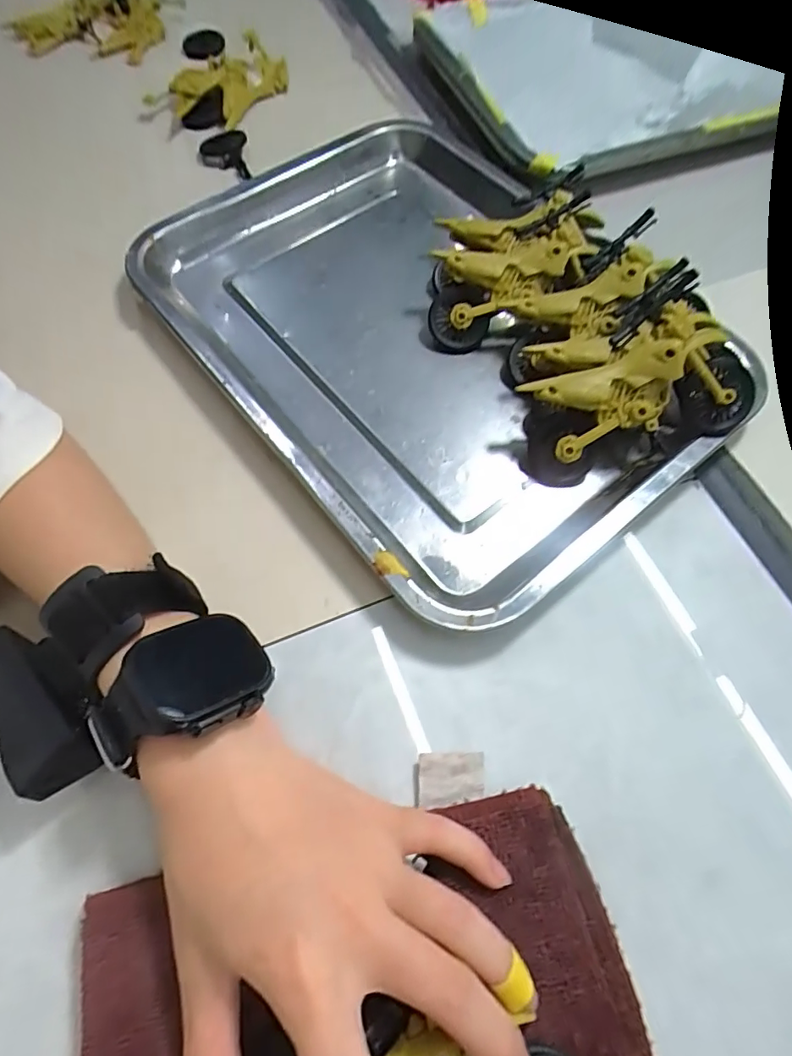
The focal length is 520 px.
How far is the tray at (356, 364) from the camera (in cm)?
33.7
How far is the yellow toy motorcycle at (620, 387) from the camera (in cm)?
28.6
